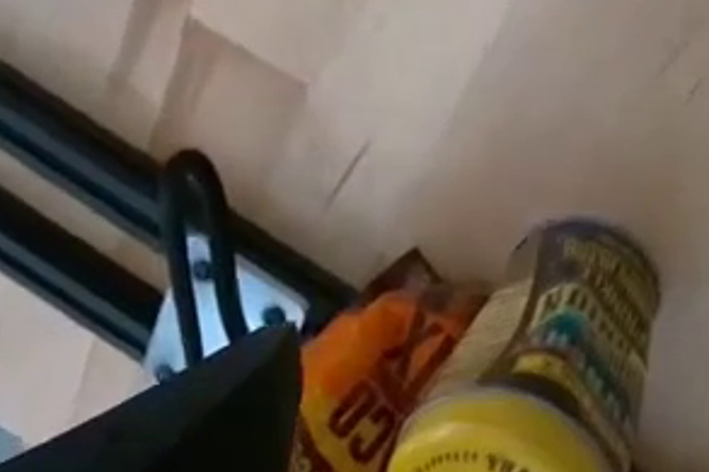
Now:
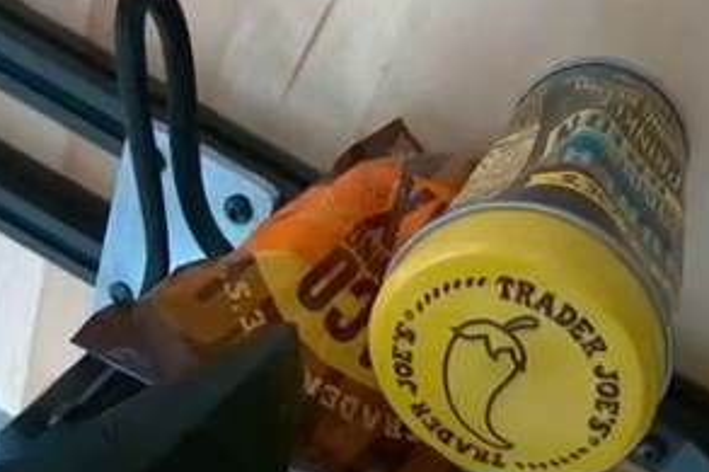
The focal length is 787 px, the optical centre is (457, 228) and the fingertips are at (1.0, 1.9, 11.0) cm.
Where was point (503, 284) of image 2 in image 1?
[490, 460]
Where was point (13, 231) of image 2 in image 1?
[66, 308]
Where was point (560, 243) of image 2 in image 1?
[535, 429]
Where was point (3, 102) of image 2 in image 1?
[66, 200]
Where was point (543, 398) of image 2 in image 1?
out of view
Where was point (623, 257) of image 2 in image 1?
[584, 440]
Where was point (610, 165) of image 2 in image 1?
[584, 343]
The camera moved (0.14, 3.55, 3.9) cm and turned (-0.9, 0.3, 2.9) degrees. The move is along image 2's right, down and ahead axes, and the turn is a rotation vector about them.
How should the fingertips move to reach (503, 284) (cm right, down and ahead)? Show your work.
Same point in image 1: (490, 460)
Lens distortion: small
Without the rotation = (490, 460) rotated by (0.9, -0.3, -2.9) degrees = (497, 445)
Shift in y = 445 − 284 = 161 px
Pixels from centre = 445 − 228 = 217 px
Depth = (focal length × move down − pixels from centre × move ahead) ÷ shift = (787 × 3.55 − 217 × 3.9) ÷ 161 = (2793.85 − 846.3) ÷ 161 = 1947.55 ÷ 161 = 12.1 cm
Right of the camera = (x − centre x) × depth ÷ focal length = (503 − 457) × 12.1 ÷ 787 = 0.7 cm
Down from the camera = (y − centre y) × depth ÷ focal length = (284 − 228) × 12.1 ÷ 787 = 0.9 cm
Offset = (right, down, depth) − fingertips = (0.7, 0.9, 12.1) − (1.0, 1.9, 11.0) = (-0.3, -1.0, 1.1) cm
Would the fingertips close on that exact spot? maybe
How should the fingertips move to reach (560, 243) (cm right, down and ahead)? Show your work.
Same point in image 1: (535, 429)
Lens distortion: small
Without the rotation = (535, 429) rotated by (0.9, -0.3, -2.9) degrees = (540, 412)
Shift in y = 412 − 243 = 169 px
Pixels from centre = 412 − 228 = 184 px
Depth = (focal length × move down − pixels from centre × move ahead) ÷ shift = (787 × 3.55 − 184 × 3.9) ÷ 169 = (2793.85 − 717.6) ÷ 169 = 2076.25 ÷ 169 = 12.3 cm
Right of the camera = (x − centre x) × depth ÷ focal length = (560 − 457) × 12.3 ÷ 787 = 1.6 cm
Down from the camera = (y − centre y) × depth ÷ focal length = (243 − 228) × 12.3 ÷ 787 = 0.2 cm
Offset = (right, down, depth) − fingertips = (1.6, 0.2, 12.3) − (1.0, 1.9, 11.0) = (0.6, -1.7, 1.3) cm
Would the fingertips close on that exact spot? no
